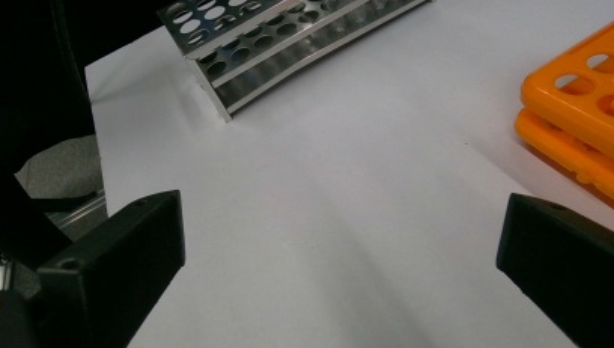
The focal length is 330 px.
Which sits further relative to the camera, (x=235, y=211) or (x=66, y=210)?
(x=66, y=210)

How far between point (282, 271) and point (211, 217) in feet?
0.243

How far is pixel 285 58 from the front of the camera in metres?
0.299

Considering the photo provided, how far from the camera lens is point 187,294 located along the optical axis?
8.37 inches

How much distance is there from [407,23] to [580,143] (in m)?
0.201

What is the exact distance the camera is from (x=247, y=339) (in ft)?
0.612

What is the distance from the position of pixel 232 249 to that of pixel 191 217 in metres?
0.048

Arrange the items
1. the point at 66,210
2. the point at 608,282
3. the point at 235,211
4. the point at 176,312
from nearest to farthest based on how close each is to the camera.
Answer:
the point at 608,282 → the point at 176,312 → the point at 235,211 → the point at 66,210

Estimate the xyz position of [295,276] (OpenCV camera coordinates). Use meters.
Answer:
(-0.007, 0.063, 0.201)

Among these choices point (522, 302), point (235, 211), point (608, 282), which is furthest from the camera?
point (235, 211)

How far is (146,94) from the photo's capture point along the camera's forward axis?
0.368 m

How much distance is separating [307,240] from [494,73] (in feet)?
0.637

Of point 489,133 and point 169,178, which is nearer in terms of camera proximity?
point 489,133

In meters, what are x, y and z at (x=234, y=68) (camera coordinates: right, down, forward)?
(-0.061, -0.088, 0.273)

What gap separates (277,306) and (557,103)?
18.9cm

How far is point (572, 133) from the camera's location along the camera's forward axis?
6.55 inches

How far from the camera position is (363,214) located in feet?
0.699

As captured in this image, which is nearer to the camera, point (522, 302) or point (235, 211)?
point (522, 302)

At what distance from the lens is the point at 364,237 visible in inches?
8.02

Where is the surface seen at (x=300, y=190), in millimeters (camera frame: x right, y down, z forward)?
(-5, 12, 237)

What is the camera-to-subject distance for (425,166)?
22.2 cm

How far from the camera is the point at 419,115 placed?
249 mm

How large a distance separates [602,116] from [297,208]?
173 mm
